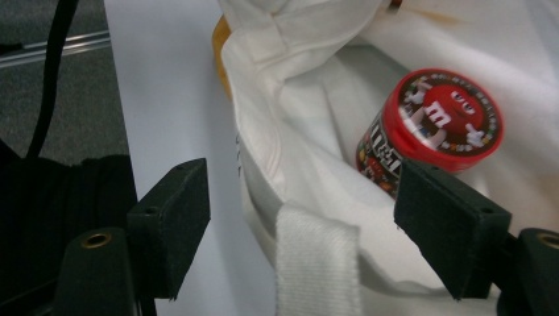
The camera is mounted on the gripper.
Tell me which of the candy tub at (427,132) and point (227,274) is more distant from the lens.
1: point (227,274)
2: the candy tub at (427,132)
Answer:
1: point (227,274)
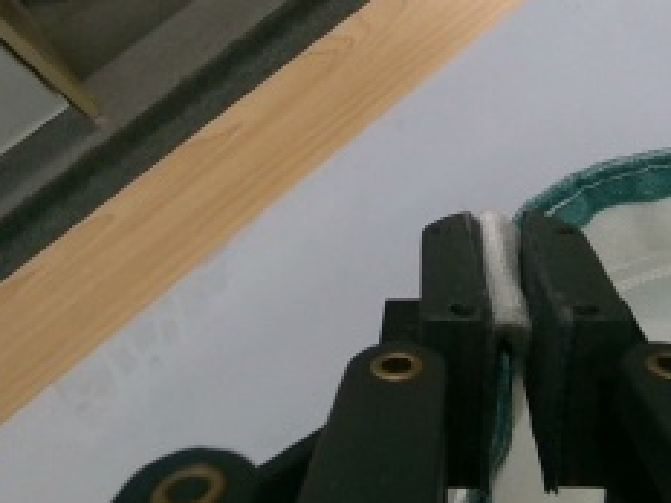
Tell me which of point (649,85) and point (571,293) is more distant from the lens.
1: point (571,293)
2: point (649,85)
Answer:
2: point (649,85)
